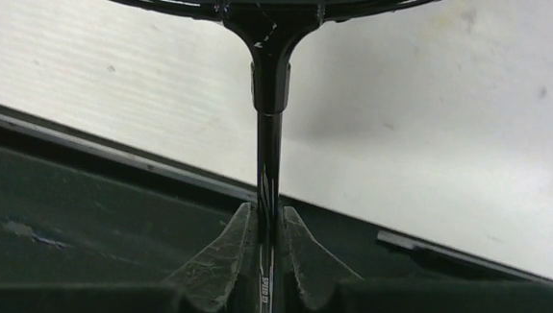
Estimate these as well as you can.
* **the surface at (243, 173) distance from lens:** 19.5 cm
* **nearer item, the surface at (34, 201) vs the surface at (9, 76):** the surface at (9, 76)
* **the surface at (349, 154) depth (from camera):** 18.4 cm
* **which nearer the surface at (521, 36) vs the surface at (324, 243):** the surface at (521, 36)
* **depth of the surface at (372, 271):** 24.1 cm
